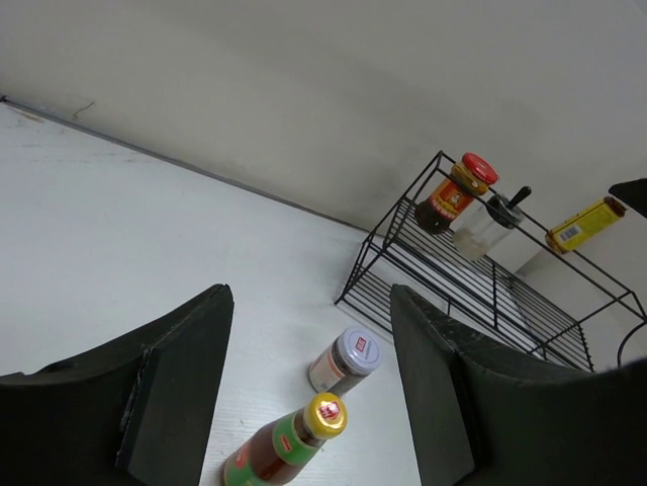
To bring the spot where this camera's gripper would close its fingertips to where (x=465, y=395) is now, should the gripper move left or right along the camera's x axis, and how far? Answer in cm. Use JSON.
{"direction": "right", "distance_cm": 3.2}

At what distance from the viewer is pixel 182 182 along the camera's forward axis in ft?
2.145

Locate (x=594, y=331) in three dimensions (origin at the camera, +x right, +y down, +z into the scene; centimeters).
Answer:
(60.2, 18.6, 87.7)

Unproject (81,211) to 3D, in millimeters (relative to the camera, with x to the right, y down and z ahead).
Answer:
(-325, -49, 520)

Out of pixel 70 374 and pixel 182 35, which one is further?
pixel 182 35

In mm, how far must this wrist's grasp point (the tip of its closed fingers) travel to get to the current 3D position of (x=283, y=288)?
474

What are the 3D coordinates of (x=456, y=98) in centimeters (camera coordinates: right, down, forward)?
(22.7, -26.2, 68.9)

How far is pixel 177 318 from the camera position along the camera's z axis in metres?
0.106

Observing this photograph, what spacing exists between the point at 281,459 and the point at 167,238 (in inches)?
13.98

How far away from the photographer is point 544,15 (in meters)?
0.606

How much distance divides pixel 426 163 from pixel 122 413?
77.5 centimetres

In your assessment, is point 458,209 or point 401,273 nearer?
point 458,209

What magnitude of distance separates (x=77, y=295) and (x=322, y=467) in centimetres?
34.8

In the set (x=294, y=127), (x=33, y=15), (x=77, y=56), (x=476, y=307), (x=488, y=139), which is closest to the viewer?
(x=33, y=15)

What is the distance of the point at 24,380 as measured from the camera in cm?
6.1

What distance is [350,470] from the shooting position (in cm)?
47.9

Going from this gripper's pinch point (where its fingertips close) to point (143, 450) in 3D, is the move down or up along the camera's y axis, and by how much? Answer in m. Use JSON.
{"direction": "down", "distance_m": 0.024}

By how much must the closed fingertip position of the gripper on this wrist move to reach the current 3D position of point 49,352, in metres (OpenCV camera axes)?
(-0.276, 0.090, 0.247)

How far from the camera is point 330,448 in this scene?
48.5 centimetres

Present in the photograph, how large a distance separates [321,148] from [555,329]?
715mm

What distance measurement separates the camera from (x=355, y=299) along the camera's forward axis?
0.685 meters

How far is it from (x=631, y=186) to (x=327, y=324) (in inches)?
18.22

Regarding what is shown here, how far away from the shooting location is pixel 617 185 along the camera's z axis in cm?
54.2

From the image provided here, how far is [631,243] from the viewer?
0.865m

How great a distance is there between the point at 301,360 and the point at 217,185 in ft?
1.122

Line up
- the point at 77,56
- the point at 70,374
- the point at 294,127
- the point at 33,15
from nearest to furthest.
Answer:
the point at 70,374, the point at 33,15, the point at 77,56, the point at 294,127

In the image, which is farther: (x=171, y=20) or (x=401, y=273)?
(x=401, y=273)
